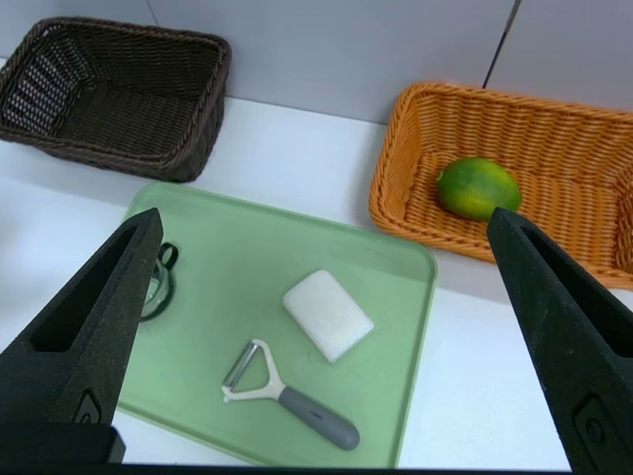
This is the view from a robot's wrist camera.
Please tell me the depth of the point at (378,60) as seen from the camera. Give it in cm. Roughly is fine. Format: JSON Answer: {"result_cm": 49}
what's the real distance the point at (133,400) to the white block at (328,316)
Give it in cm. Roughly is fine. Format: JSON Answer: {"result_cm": 22}
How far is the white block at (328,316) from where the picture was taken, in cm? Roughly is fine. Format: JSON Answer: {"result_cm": 44}
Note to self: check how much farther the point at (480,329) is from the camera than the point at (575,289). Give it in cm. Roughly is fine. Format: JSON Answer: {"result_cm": 36}
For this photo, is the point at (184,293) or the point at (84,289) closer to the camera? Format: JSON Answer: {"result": "point at (84,289)"}
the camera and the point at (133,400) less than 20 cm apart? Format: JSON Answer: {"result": false}
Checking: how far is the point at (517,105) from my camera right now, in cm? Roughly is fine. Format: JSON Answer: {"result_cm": 48}
